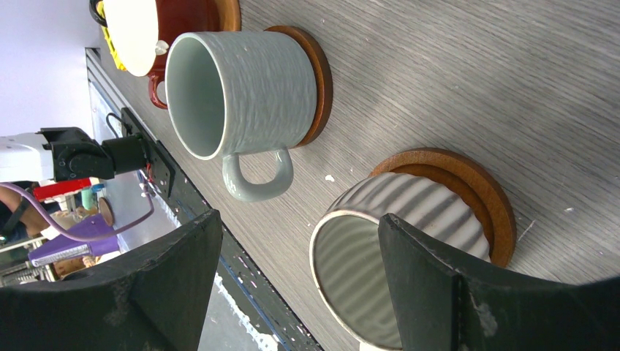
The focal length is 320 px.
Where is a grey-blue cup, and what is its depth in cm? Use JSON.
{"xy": [240, 73], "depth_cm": 20.8}
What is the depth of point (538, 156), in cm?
17.5
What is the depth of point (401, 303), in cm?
11.6
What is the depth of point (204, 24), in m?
0.306
